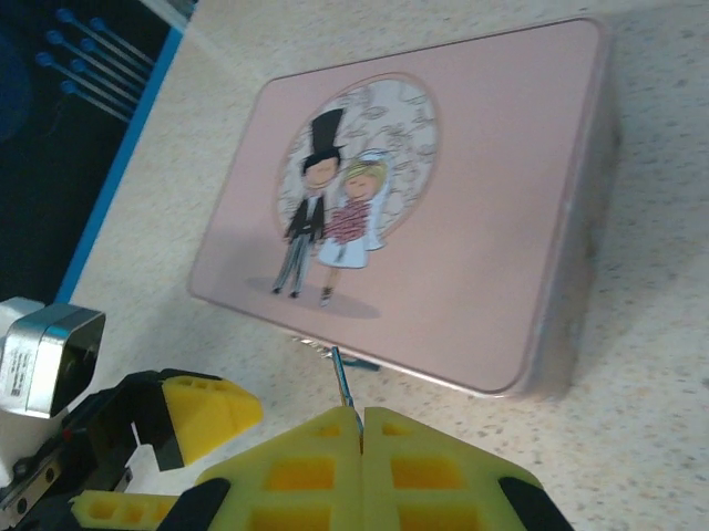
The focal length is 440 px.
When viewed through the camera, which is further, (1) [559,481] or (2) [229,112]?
(2) [229,112]

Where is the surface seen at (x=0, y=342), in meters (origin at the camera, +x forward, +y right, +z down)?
(0.185, -0.153, 0.031)

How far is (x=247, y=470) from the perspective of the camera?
2.62 inches

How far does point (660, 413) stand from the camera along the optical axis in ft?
0.669

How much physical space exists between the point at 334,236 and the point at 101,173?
2.074ft

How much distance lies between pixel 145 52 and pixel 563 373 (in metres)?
0.804

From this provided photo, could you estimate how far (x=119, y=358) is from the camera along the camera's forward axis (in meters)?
0.497

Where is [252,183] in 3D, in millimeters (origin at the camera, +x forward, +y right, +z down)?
(304, -73, -61)

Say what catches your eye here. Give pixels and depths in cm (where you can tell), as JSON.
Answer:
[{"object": "pink box", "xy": [443, 221], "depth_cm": 20.4}, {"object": "key", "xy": [343, 382]}]

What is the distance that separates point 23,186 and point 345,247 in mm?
634

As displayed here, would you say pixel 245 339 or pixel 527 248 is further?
pixel 245 339

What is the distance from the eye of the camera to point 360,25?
0.429 meters

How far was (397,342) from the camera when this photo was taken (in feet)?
0.653

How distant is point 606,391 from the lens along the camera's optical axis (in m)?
0.219

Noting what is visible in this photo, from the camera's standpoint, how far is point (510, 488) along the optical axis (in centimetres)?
6.1

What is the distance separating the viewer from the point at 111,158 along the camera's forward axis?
28.12 inches

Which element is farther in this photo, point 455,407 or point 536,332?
point 455,407

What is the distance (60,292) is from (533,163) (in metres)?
0.742
